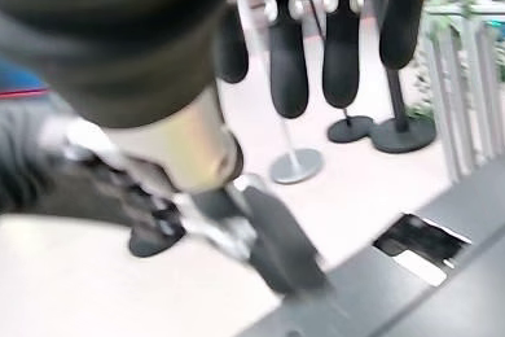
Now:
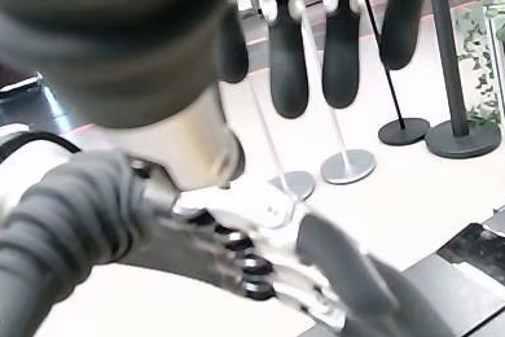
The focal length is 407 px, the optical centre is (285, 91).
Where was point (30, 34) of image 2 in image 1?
on the gripper
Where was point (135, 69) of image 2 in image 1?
on the gripper
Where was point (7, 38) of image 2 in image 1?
on the gripper
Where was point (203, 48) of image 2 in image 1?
on the gripper
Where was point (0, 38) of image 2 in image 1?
on the gripper
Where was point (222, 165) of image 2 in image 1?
on the gripper
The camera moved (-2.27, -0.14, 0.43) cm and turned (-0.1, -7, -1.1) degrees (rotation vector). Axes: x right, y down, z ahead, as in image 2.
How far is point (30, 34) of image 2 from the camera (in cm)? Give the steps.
Match in image 1: it moves with the camera, so can't triangulate
Depth ~ 6.6 cm
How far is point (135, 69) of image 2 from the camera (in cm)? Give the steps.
Match in image 1: it moves with the camera, so can't triangulate
Depth ~ 7.3 cm
